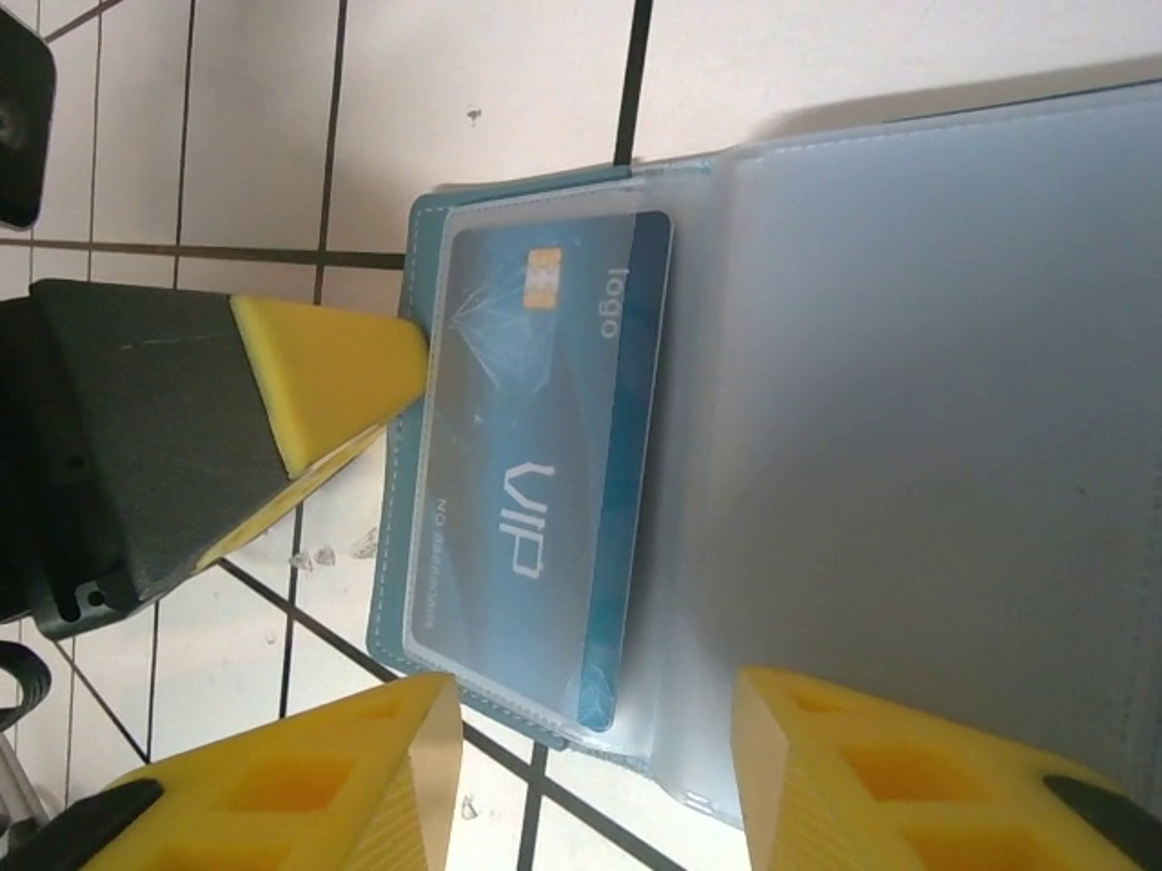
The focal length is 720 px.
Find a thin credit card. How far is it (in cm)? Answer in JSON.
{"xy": [547, 327], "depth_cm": 12.8}
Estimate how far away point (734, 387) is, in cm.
10.4
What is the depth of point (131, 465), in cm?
12.7
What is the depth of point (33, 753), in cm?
40.0
